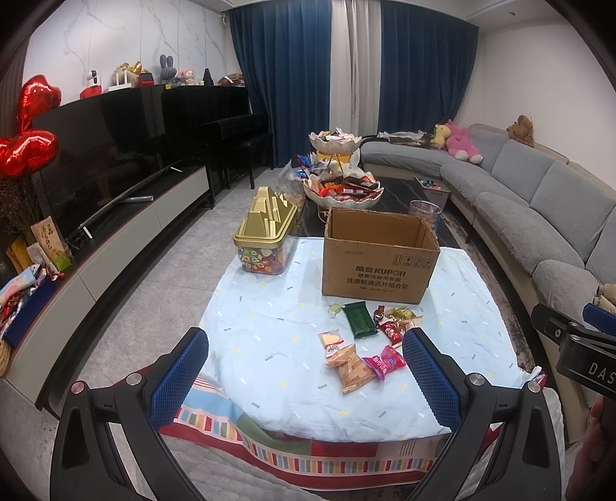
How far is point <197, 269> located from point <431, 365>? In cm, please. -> 135
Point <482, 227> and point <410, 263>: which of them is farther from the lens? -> point <482, 227>
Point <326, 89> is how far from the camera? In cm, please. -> 214
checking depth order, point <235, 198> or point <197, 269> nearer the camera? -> point <197, 269>
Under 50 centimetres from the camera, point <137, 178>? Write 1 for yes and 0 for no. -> 0
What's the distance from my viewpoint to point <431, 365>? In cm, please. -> 8
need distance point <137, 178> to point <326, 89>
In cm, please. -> 213
